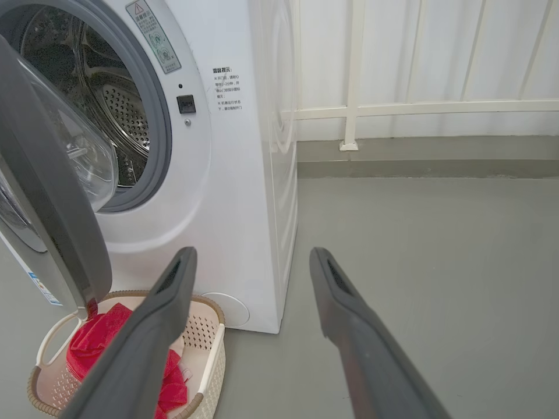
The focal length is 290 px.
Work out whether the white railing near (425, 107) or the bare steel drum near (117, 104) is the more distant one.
white railing
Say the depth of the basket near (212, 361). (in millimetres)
383
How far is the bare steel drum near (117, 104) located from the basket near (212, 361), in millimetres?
736
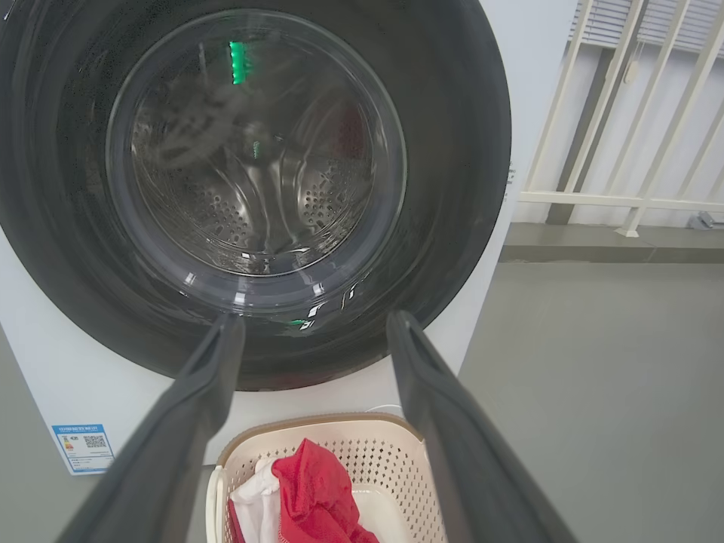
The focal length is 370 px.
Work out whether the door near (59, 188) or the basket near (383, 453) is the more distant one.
basket
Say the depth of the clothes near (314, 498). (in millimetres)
394
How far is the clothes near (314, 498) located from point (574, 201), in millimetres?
1715
